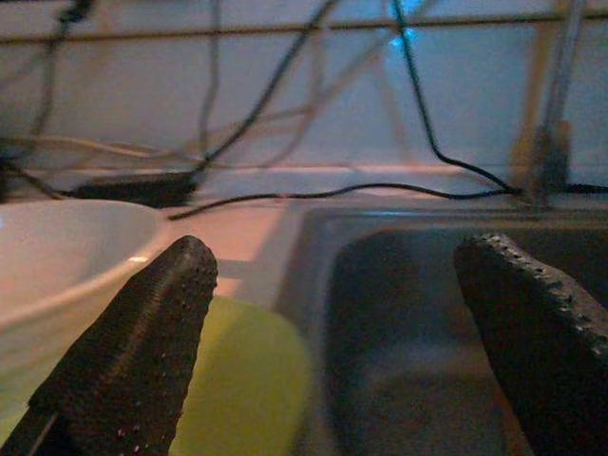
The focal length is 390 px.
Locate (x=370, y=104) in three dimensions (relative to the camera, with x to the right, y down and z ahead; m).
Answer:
(0.077, -0.147, 0.456)

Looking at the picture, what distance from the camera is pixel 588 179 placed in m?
0.463

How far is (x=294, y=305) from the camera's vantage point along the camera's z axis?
263 millimetres

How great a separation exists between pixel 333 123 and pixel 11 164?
1.433 ft

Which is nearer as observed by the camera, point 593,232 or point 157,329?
point 157,329

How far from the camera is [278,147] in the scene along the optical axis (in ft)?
1.614

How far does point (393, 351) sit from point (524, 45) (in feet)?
1.193

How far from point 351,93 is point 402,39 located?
0.352 feet

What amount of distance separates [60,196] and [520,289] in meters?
0.551

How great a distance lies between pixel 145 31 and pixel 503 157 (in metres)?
0.447

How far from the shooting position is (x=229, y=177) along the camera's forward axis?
0.504 metres

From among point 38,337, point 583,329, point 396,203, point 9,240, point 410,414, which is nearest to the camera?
point 583,329

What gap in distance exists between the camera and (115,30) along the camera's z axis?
0.443 metres

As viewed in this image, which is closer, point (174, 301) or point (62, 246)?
point (174, 301)

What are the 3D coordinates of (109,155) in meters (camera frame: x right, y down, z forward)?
(-0.262, -0.098, 0.509)

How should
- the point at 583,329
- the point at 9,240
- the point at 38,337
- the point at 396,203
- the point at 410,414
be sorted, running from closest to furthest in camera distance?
the point at 583,329, the point at 38,337, the point at 9,240, the point at 410,414, the point at 396,203

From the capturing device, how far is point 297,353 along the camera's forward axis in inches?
7.29

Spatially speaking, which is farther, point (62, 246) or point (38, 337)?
point (62, 246)

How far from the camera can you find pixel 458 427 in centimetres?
36.8

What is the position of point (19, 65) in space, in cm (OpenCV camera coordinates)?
(-35.5, -20.3, 47.4)

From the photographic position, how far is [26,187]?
1.712 ft

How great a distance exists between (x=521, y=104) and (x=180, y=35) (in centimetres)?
40.0

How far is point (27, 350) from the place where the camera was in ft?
0.469
